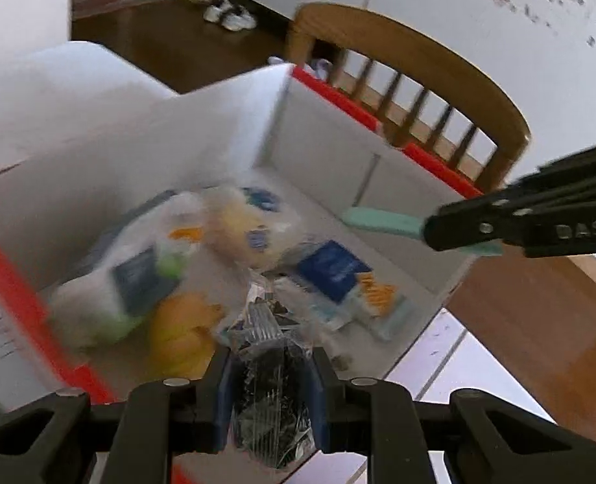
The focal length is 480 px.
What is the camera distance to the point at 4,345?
0.278 metres

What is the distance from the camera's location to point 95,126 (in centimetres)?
44.8

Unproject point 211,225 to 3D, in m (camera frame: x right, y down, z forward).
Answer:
(-0.070, -0.014, 0.385)

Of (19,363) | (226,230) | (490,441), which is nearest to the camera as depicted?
(490,441)

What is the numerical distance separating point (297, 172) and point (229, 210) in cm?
10.1

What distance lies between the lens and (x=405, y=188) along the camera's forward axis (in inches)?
15.55

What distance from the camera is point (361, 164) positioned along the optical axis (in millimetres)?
414

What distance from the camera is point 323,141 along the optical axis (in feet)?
1.401

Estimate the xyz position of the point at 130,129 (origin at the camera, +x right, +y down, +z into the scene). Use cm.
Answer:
(-11.7, -7.9, 31.6)

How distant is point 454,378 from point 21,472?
360 millimetres

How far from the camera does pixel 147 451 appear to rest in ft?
0.236

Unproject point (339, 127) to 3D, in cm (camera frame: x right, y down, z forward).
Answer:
(3.7, -9.9, 41.1)

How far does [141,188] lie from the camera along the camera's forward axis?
0.360 meters

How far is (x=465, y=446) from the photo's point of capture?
82 mm

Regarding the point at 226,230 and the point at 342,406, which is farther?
the point at 226,230

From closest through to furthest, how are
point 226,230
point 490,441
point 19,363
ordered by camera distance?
point 490,441 → point 19,363 → point 226,230

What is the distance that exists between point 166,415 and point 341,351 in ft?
0.925

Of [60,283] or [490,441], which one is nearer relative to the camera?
[490,441]

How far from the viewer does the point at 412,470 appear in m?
0.068

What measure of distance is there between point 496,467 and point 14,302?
245 mm

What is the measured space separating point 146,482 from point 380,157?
36.5 cm

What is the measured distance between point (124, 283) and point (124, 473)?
23.3cm

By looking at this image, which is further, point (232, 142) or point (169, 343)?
point (232, 142)
